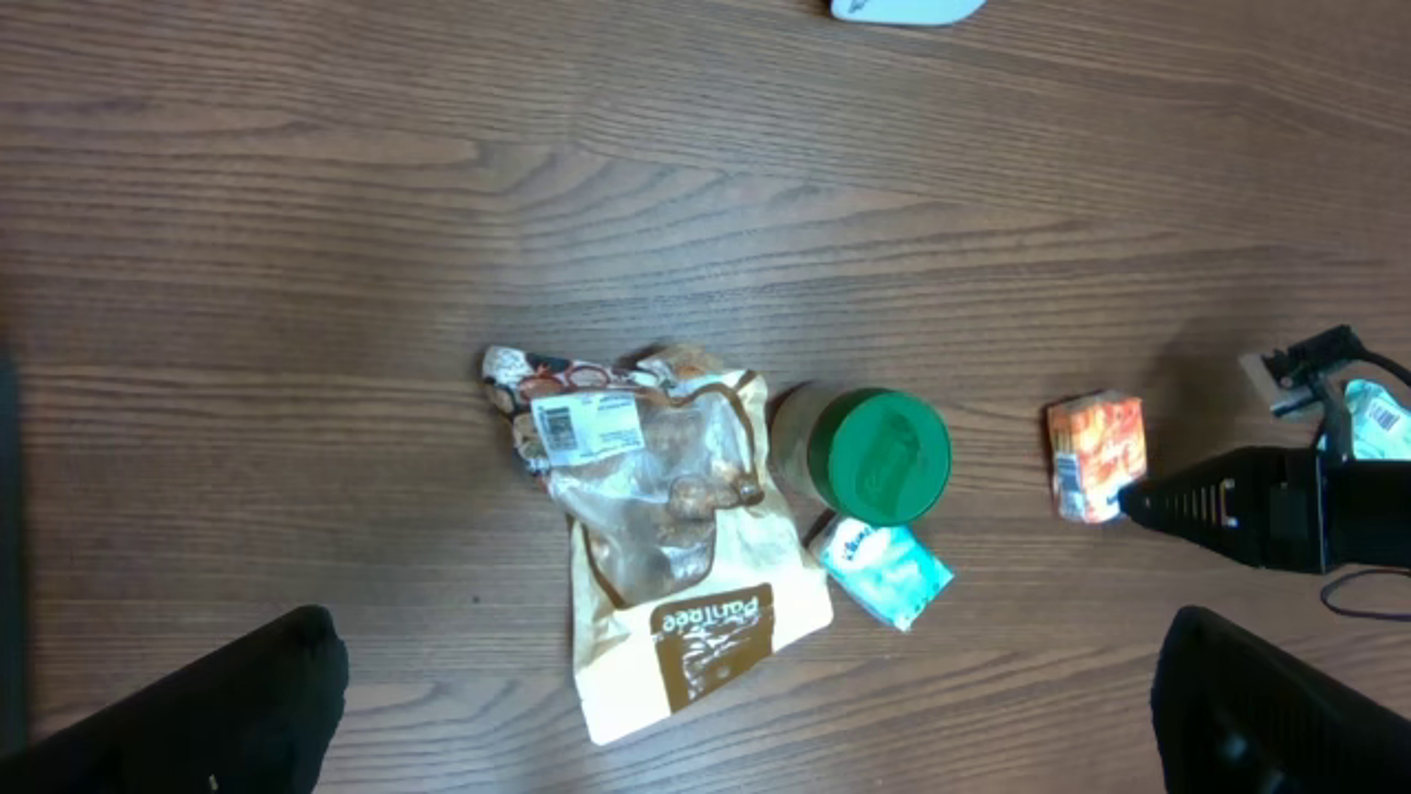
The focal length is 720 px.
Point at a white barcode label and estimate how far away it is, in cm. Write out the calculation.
Location: (589, 426)
Edge pixels: (540, 434), (638, 420)
Span in the image = sqrt((638 - 540)^2 + (434 - 420)^2) = 99 px
True span ≈ 4.8 cm
Depth = focal length * true span / span in the image = 720 * 4.8 / 99 = 34.9 cm
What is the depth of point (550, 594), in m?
0.392
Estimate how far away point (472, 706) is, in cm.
38.8
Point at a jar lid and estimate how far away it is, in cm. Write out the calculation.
Location: (878, 442)
Edge pixels: (811, 433), (947, 478)
Span in the image = sqrt((947 - 811)^2 + (478 - 433)^2) = 143 px
True span ≈ 7.1 cm
Depth = focal length * true span / span in the image = 720 * 7.1 / 143 = 35.7 cm
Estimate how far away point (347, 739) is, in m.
0.374
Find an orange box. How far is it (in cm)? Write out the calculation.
Location: (1094, 422)
Edge pixels: (1093, 394), (1103, 522)
Span in the image = sqrt((1103 - 1093)^2 + (522 - 394)^2) = 128 px
True span ≈ 8.2 cm
Depth = focal length * true span / span in the image = 720 * 8.2 / 128 = 46.1 cm
